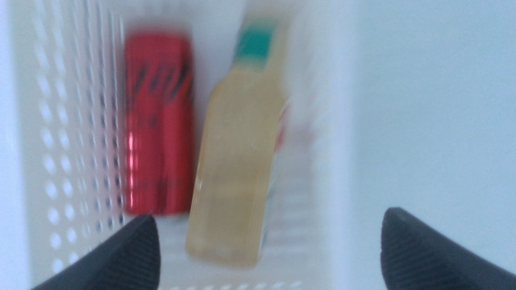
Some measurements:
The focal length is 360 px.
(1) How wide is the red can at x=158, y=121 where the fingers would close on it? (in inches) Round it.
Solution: 2 inches
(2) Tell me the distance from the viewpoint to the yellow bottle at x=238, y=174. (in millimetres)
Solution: 231 millimetres
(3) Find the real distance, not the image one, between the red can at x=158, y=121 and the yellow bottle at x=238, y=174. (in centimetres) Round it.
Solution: 7 centimetres
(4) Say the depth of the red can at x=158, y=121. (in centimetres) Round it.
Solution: 25 centimetres
